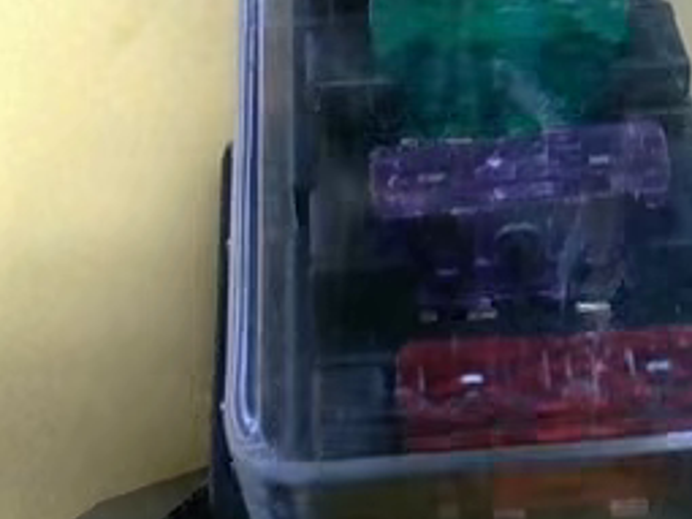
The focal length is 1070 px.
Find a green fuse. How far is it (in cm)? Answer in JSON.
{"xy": [500, 58], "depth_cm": 8.4}
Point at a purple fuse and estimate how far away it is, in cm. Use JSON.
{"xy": [506, 216], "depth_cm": 7.4}
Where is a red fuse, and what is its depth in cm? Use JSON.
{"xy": [476, 392], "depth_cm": 6.5}
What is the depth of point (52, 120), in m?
0.119
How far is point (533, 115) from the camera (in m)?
0.083
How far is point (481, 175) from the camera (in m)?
0.076
